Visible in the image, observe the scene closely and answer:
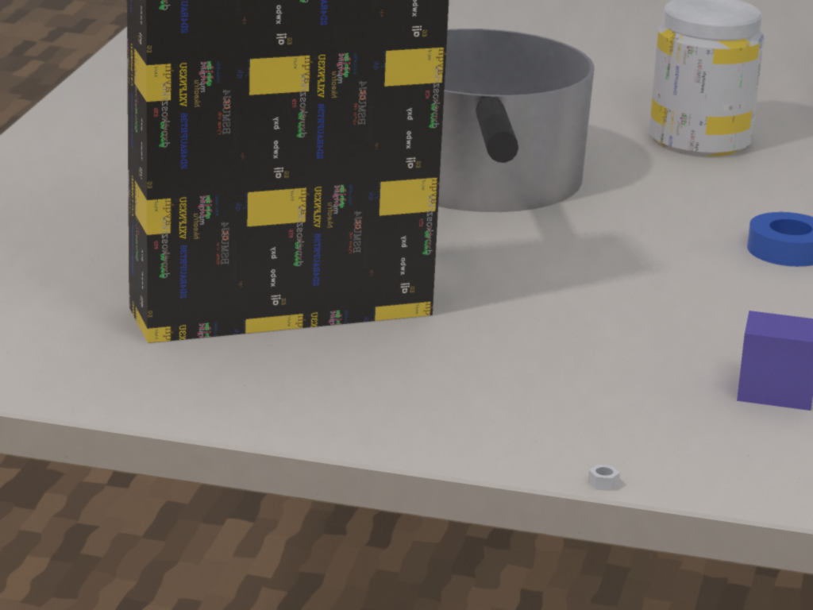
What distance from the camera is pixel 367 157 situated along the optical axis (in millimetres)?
1530

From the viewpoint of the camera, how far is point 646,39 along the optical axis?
2.202 m

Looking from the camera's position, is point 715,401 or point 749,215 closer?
point 715,401

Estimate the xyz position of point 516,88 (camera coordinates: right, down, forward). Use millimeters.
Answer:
(91, -179, 1901)

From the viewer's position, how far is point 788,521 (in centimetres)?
135.1

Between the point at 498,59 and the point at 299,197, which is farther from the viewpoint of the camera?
the point at 498,59

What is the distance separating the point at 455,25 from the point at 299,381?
801mm

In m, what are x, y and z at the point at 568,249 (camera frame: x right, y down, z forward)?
(0.120, -0.041, 1.715)

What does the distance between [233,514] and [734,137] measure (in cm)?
121.2

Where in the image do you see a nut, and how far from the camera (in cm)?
[603, 477], 137.2 cm

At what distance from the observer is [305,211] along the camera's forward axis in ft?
5.027

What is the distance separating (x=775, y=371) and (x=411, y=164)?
0.912 feet

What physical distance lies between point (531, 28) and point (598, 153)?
344mm

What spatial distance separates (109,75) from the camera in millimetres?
2035

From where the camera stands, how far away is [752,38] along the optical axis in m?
1.883

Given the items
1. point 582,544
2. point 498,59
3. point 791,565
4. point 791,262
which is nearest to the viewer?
point 791,565

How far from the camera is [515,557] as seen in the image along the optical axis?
2865mm

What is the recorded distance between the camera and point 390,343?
1552mm
